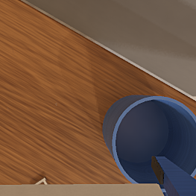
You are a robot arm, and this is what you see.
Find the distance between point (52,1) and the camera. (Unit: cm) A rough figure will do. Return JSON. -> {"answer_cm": 88}
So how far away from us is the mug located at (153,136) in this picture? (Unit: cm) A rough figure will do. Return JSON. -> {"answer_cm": 31}
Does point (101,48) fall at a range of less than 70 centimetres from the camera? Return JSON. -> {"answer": true}
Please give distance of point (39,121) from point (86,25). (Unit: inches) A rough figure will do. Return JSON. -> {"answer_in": 29}
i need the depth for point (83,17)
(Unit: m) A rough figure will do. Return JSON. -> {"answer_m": 0.86}
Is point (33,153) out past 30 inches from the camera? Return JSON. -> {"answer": false}
